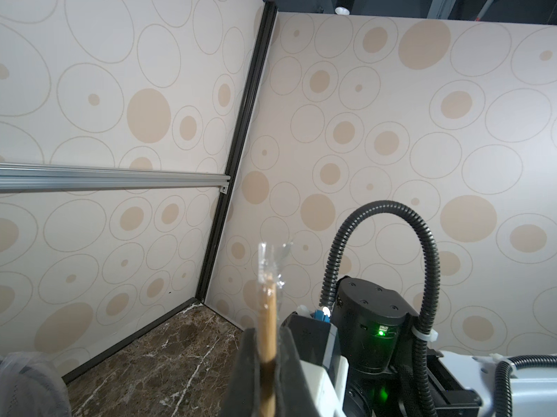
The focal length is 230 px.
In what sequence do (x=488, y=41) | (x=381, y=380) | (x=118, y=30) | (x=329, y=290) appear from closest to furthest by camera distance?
(x=329, y=290) → (x=381, y=380) → (x=118, y=30) → (x=488, y=41)

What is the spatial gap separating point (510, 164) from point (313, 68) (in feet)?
1.702

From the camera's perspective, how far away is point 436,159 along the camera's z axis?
1.941 feet

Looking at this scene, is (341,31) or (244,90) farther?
(244,90)

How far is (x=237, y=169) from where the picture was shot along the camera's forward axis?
801 mm

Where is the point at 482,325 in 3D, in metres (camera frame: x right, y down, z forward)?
(0.485, 0.263, 0.586)

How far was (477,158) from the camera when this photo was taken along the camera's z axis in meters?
0.563

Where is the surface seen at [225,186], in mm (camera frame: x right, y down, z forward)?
(-183, -69, 781)

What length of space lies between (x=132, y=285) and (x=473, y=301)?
85.5 centimetres

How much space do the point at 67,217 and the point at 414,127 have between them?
2.560ft

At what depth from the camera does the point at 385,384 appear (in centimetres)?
22.4

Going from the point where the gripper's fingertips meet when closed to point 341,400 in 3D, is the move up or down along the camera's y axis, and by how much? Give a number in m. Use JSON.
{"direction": "down", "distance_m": 0.053}

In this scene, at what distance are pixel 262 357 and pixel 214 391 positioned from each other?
628 millimetres

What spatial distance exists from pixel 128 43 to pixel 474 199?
0.786 metres

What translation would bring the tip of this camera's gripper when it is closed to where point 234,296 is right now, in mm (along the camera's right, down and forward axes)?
(-159, 253, 759)

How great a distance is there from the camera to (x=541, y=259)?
0.538 m

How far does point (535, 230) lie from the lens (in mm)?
537

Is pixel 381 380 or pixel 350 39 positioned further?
pixel 350 39

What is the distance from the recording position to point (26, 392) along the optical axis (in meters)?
0.230

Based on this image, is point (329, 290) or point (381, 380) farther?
point (381, 380)

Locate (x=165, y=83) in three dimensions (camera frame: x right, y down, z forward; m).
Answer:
(-0.246, -0.253, 0.494)

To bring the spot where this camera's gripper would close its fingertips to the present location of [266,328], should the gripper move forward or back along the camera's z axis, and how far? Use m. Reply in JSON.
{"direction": "back", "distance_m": 0.017}

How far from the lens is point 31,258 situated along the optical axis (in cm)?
38.1

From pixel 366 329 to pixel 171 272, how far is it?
67.5 cm

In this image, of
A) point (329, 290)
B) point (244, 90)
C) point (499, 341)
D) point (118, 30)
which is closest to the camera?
point (329, 290)

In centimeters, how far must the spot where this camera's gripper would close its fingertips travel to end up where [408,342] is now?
17.5

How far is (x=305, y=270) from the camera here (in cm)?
74.1
